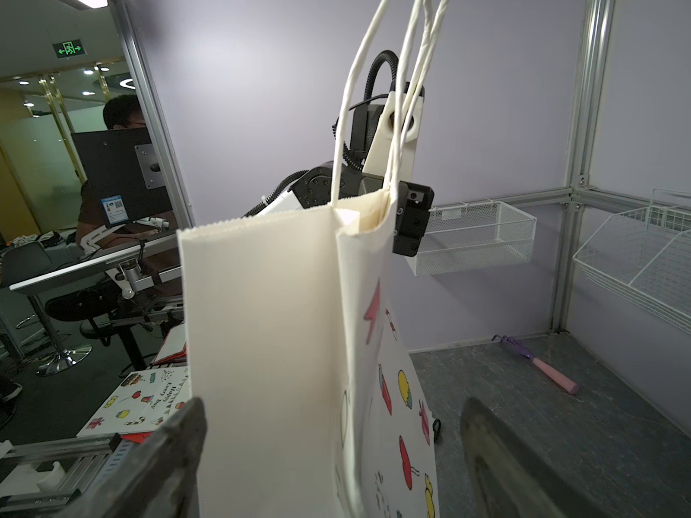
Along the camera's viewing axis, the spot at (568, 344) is 0.842 m out.
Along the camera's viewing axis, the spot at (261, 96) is 0.675 m out.
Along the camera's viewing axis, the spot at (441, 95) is 0.699 m out.
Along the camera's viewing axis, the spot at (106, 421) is 0.743 m out.
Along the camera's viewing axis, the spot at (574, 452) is 0.593 m out.
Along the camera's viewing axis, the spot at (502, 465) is 0.072 m out.
